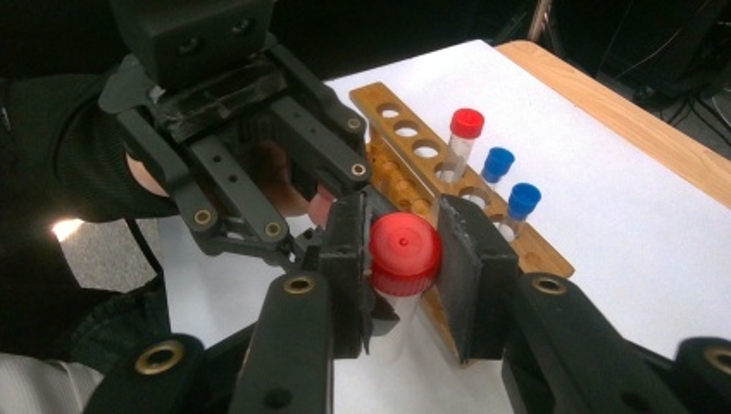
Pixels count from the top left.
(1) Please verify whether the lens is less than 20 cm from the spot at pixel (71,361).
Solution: No
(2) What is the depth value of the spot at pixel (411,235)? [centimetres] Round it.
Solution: Roughly 9 cm from the viewpoint.
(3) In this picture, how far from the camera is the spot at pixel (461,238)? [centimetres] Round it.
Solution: That's 8 cm.
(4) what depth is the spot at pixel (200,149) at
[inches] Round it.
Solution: 5 in or so.
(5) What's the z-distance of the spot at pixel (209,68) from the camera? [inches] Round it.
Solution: Maybe 6 in.
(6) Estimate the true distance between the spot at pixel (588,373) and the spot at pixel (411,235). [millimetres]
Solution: 46 mm or so.
